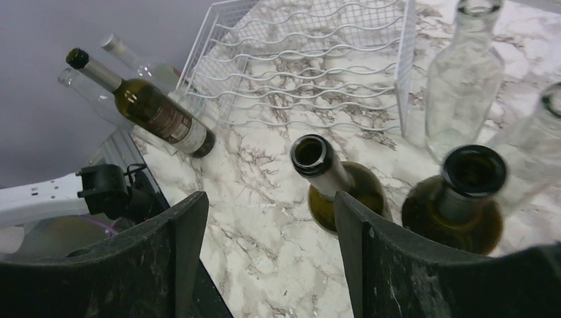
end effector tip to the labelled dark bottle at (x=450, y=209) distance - 11.2 centimeters.
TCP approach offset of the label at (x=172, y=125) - 30.1 centimeters.
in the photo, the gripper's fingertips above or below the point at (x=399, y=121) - Below.
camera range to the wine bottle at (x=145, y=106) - 47.1 centimeters.
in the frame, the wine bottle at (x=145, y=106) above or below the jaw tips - Above.
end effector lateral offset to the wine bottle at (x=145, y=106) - Left 22.0 centimeters.
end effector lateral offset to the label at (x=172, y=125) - Left 19.3 centimeters.
